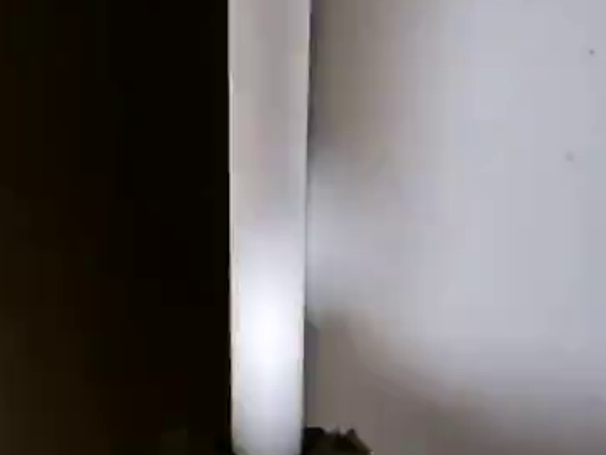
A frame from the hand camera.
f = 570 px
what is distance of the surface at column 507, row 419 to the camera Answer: approx. 89mm
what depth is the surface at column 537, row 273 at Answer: approx. 80mm
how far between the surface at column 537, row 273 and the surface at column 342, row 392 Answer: approx. 36mm
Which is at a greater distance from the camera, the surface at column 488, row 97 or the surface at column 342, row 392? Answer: the surface at column 342, row 392
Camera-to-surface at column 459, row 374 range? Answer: approx. 90mm
